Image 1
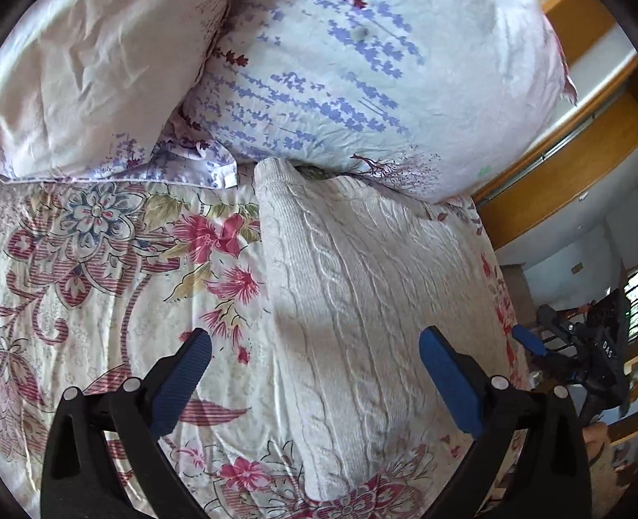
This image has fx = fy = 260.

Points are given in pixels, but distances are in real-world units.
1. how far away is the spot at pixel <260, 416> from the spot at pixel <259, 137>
The segment joining the spot at pixel <259, 137> and the spot at pixel <260, 416> has a length of 19.5 cm.
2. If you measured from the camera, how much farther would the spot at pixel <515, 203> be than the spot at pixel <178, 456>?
The spot at pixel <515, 203> is farther from the camera than the spot at pixel <178, 456> by 109.7 cm.
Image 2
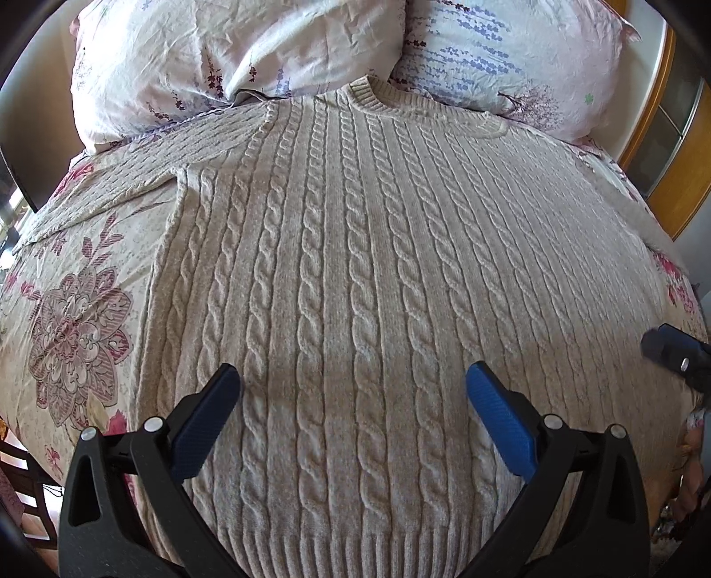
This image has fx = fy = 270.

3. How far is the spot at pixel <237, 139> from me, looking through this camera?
The z-distance from the camera to the spot at pixel <237, 139> is 22.6 cm.
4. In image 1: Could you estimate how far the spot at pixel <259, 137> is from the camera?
The depth at the spot at pixel <259, 137> is 17.5 cm.
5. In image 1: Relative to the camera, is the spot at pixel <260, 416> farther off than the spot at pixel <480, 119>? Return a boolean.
False
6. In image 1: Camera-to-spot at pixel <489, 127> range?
The spot at pixel <489, 127> has a depth from the camera of 17.8 cm.
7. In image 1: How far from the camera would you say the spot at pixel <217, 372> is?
The spot at pixel <217, 372> has a depth from the camera of 13.5 cm.
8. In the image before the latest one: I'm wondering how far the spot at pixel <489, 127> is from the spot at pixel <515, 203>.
The distance separating the spot at pixel <515, 203> and the spot at pixel <489, 127> is roughly 147.2 cm.
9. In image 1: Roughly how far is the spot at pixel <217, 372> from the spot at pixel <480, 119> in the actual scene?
The direct distance between the spot at pixel <217, 372> and the spot at pixel <480, 119> works out to 28.6 cm.
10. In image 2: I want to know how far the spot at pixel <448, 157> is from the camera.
Relative to the camera, the spot at pixel <448, 157> sits at a depth of 22.8 cm.
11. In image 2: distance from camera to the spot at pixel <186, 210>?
The camera is separated from the spot at pixel <186, 210> by 16.0 cm.
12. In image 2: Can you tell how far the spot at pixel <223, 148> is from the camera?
The z-distance from the camera to the spot at pixel <223, 148> is 21.6 cm.
